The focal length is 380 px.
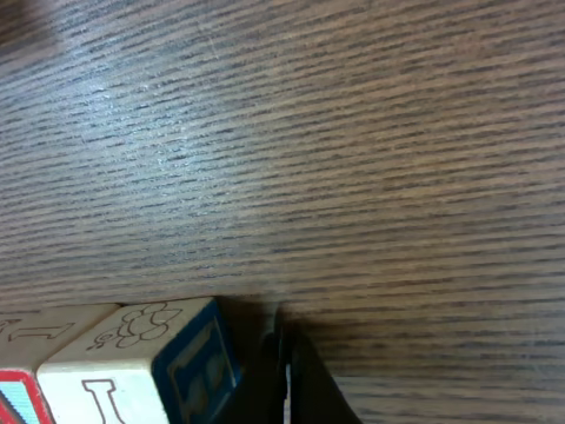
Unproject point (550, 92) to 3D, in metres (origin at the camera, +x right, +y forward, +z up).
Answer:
(0.049, 0.068, 0.022)

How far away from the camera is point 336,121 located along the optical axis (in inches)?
3.13

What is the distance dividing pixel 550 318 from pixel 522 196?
0.027 meters

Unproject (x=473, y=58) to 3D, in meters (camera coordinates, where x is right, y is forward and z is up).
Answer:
(0.036, 0.070, 0.029)

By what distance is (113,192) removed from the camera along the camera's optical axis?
10.0 cm

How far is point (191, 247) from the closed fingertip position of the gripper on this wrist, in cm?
3.5

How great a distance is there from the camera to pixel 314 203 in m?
0.085

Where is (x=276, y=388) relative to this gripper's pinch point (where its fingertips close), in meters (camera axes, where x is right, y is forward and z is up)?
(-0.002, -0.027, 0.003)

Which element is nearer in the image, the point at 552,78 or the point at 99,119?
the point at 552,78

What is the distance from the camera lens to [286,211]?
0.288 ft

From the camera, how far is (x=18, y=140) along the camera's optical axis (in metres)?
0.104

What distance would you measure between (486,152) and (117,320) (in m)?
0.092

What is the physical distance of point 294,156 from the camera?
0.084 metres

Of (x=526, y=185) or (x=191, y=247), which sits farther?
(x=191, y=247)

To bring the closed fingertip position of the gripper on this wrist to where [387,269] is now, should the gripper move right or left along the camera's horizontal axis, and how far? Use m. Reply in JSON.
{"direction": "right", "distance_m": 0.022}

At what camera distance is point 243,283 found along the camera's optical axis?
0.096m

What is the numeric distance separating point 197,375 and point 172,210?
3.9 centimetres

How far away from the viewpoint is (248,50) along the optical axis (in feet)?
0.265

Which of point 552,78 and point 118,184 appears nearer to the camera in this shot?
point 552,78

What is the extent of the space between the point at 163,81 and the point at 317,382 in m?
0.072

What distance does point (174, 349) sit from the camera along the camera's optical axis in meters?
0.079

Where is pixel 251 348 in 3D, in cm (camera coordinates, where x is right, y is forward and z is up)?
(-0.8, 10.0, -3.6)

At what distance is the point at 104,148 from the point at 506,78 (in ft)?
0.300

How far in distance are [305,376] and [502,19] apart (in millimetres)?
73
